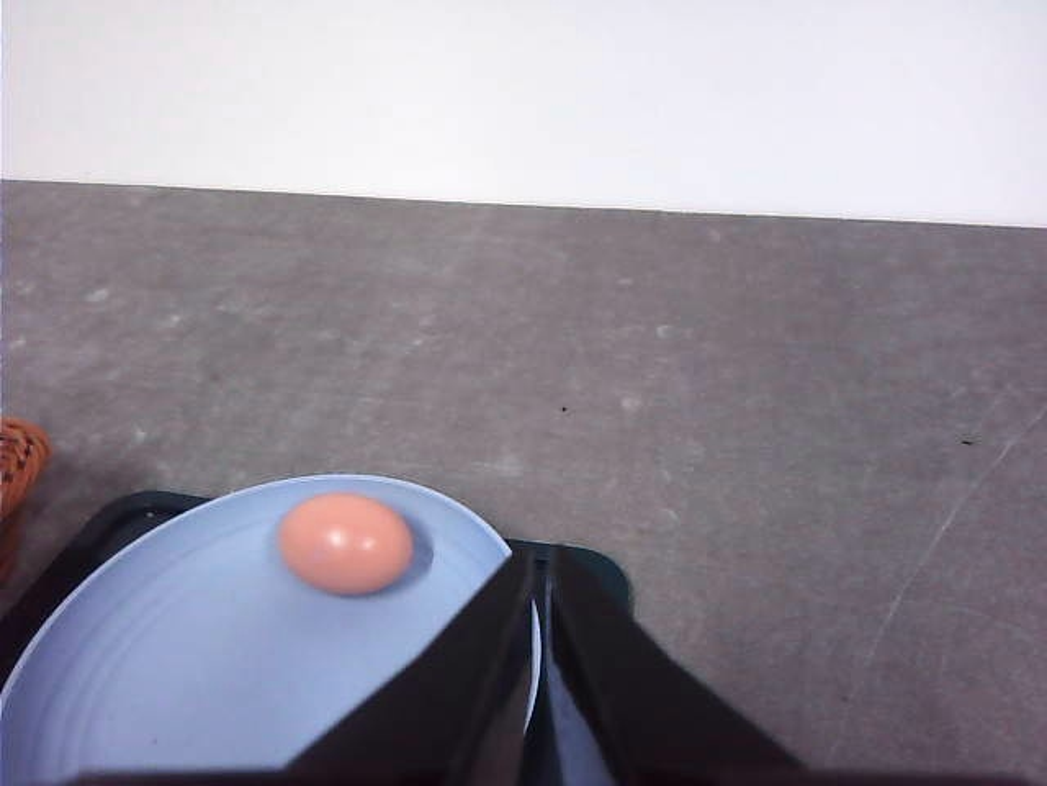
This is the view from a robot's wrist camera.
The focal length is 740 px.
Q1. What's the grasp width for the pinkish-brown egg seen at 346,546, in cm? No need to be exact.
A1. 6 centimetres

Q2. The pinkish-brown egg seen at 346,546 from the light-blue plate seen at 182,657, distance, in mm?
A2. 80 millimetres

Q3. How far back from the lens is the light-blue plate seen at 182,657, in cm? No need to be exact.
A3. 31 centimetres

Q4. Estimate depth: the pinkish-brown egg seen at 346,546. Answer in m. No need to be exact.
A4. 0.31 metres

